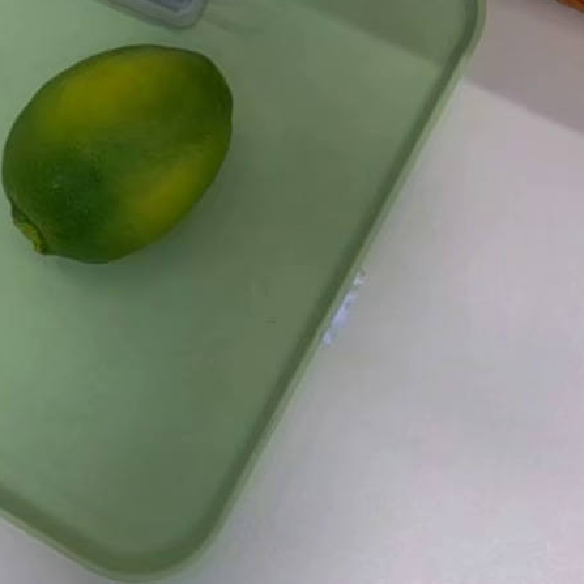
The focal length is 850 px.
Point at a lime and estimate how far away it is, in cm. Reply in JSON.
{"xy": [119, 135], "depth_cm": 27.2}
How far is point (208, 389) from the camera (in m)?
0.317
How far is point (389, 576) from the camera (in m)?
0.301
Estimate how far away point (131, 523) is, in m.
0.312
